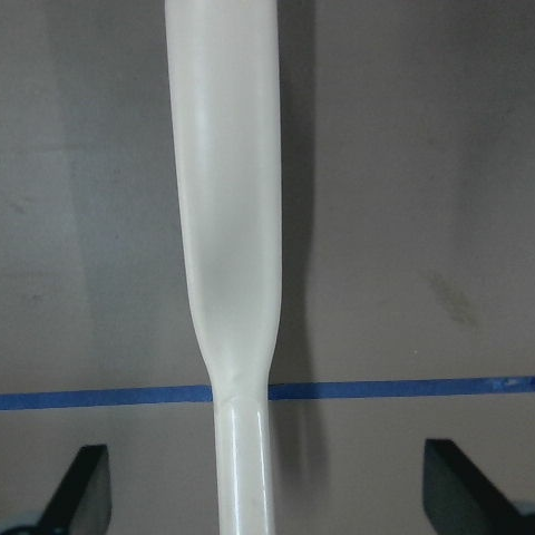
<question>How far off is the blue tape grid near (483, 385) from the hand's fingertips?</question>
<answer>18.4 cm</answer>
